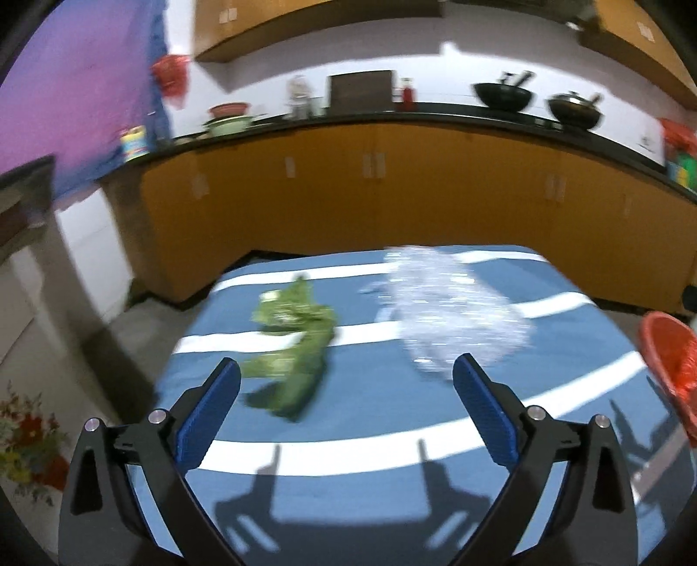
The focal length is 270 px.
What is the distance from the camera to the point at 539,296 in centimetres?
30.2

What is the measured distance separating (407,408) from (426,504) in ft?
0.279

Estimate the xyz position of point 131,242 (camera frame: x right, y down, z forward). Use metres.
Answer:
(-1.161, -0.215, 1.080)

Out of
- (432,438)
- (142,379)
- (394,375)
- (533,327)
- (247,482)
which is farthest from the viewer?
(142,379)

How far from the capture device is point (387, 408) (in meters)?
0.200

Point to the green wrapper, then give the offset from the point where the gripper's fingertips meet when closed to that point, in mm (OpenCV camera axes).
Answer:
(296, 348), offset (-37, 14, 60)

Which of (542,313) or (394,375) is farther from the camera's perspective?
(542,313)

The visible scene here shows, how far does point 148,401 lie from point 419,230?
1.313 metres

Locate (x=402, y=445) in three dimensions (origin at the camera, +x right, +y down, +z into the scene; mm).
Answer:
(40, 120, 170)

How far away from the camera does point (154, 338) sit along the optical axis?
3.356 ft

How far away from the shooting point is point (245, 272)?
1.351 feet

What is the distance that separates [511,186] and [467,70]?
83.3 cm

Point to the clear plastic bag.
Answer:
(453, 314)

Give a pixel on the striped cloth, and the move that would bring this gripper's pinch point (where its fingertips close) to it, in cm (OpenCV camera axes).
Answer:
(370, 501), offset (1.5, 11.0, 0.3)

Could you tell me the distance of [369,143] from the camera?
99.4cm

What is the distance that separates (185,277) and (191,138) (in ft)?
3.437

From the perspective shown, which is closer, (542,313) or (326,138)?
(542,313)

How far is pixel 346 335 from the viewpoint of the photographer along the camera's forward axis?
0.916 ft

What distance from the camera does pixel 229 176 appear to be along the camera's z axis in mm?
1241

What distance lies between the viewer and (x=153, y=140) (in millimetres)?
1116
